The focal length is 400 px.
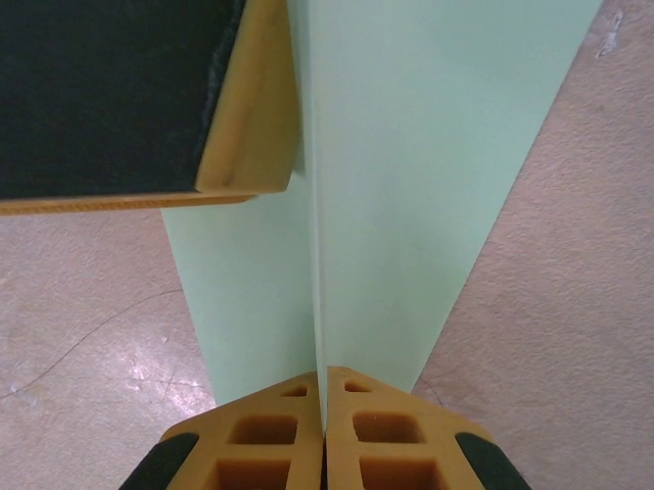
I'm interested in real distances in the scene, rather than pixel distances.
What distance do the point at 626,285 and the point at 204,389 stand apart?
10.5cm

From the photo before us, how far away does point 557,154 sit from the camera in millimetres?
95

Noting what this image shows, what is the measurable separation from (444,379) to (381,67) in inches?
3.03

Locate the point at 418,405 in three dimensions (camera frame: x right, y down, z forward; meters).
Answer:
(0.017, 0.030, 0.073)

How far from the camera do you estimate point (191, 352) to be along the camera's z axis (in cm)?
10.4

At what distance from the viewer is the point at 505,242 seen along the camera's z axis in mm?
96

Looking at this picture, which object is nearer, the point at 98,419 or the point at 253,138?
the point at 253,138

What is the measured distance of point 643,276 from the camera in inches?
3.61

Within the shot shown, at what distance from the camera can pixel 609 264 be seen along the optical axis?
0.304ft

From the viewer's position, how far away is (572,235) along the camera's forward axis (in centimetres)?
9.4

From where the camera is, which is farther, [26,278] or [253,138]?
[26,278]

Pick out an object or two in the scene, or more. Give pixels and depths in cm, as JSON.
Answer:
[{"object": "speckled worktop", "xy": [572, 306], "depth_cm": 9.3}]

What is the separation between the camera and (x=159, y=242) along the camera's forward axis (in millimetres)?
106

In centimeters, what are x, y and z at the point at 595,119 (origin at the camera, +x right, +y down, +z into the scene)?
(6.4, -2.9, 9.4)

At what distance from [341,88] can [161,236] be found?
0.060 metres

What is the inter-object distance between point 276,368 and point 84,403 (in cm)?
5.4

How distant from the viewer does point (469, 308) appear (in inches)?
3.78
